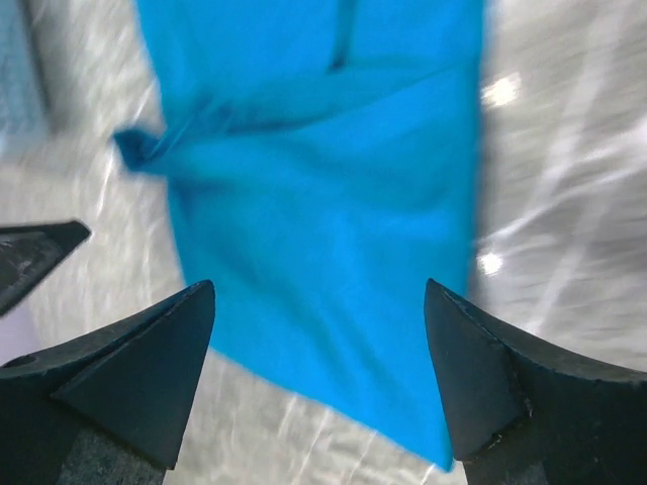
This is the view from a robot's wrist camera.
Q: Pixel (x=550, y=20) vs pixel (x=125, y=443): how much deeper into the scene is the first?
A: Pixel (x=550, y=20) is 2.4in farther back.
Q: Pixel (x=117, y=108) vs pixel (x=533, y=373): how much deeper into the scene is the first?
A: Pixel (x=117, y=108) is 10.0in farther back.
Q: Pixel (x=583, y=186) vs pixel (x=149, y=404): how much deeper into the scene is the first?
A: Pixel (x=583, y=186) is 2.3in farther back.
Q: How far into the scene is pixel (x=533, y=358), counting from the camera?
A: The camera is 3.0in from pixel (x=533, y=358).
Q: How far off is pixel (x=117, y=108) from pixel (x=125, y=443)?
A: roughly 12.1in
